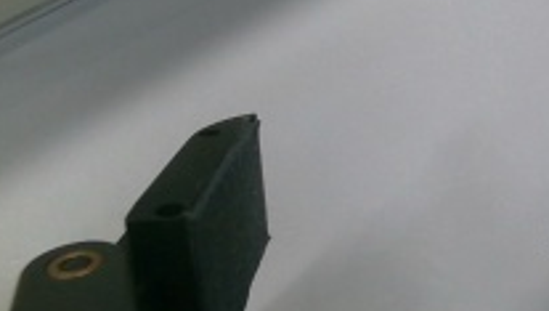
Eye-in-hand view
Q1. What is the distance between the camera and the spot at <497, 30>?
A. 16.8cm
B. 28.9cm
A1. A. 16.8cm

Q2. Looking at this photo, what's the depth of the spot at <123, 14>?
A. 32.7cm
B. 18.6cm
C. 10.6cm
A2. B. 18.6cm

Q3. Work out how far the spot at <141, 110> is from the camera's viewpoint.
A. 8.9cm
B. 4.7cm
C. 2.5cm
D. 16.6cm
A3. D. 16.6cm

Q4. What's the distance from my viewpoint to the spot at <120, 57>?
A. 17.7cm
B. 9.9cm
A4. A. 17.7cm

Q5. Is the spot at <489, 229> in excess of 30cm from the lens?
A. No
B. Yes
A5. A. No

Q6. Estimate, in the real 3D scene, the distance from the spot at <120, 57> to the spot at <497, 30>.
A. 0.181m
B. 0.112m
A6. B. 0.112m

